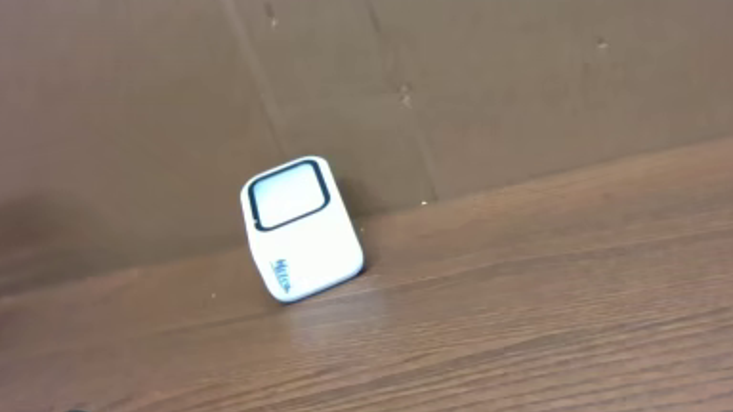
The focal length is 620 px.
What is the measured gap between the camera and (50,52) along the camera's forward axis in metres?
0.709

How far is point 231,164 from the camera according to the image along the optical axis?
709mm

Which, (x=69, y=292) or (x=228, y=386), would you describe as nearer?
(x=228, y=386)

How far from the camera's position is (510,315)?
424 mm

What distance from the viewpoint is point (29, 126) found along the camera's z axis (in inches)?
30.15

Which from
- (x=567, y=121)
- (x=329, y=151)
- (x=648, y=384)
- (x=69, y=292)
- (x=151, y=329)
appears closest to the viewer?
(x=648, y=384)

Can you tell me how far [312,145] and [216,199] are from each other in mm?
144

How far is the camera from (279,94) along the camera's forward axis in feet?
2.143

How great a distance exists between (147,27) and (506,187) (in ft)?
1.312

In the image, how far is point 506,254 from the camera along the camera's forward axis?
0.499 meters

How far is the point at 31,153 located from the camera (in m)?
0.784

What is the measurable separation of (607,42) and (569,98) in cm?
6.0

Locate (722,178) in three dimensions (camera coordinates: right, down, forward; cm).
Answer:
(29.4, -2.3, 48.1)

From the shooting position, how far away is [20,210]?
83.3cm

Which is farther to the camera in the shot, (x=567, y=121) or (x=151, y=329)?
(x=151, y=329)

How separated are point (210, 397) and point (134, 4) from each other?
40.6 cm

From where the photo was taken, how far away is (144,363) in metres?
0.565

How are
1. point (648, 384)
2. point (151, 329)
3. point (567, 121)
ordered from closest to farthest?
point (648, 384) → point (567, 121) → point (151, 329)

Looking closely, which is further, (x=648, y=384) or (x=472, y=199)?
(x=472, y=199)

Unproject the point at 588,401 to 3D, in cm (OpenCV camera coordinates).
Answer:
(12.3, 10.8, 32.7)

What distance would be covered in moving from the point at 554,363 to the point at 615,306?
0.207 feet

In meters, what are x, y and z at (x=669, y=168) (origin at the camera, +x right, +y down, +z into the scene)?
(0.272, -0.034, 0.529)

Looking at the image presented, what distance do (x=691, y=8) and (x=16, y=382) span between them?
2.329 ft
